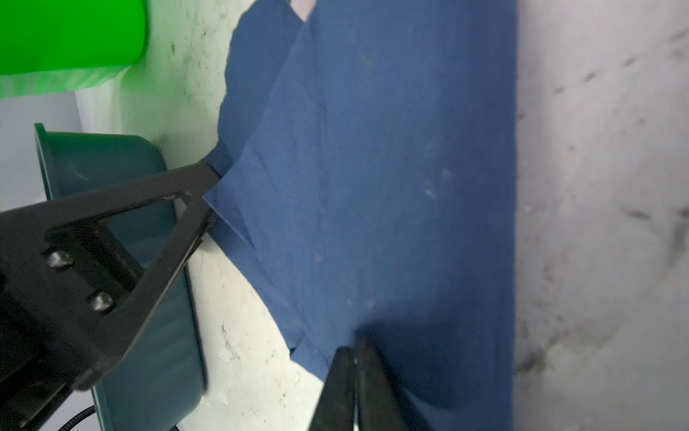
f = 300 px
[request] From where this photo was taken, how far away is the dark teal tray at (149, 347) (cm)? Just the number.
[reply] 22.2
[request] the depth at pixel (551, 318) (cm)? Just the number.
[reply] 6.8
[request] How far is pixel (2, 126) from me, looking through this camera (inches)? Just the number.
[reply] 19.3
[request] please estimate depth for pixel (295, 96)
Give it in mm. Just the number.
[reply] 89
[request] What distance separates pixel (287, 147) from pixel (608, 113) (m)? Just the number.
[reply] 0.082
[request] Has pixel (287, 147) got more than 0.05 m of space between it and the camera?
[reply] yes
